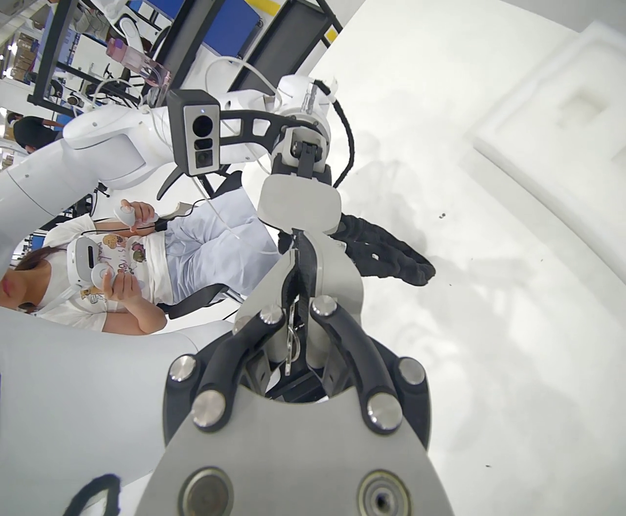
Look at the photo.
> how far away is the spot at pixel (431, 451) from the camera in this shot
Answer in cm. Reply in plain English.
In camera coordinates, the spot at pixel (431, 451) has a depth of 33.0 centimetres.
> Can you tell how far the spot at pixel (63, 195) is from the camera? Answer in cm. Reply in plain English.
From the lens, the spot at pixel (63, 195) is about 32.7 centimetres away.
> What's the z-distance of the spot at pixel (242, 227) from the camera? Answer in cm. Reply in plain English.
The camera is separated from the spot at pixel (242, 227) by 74.4 centimetres.
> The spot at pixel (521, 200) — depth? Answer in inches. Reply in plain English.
The depth of the spot at pixel (521, 200) is 11.9 inches.
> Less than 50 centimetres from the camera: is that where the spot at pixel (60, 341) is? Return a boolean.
True
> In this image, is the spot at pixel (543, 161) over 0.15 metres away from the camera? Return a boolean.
True
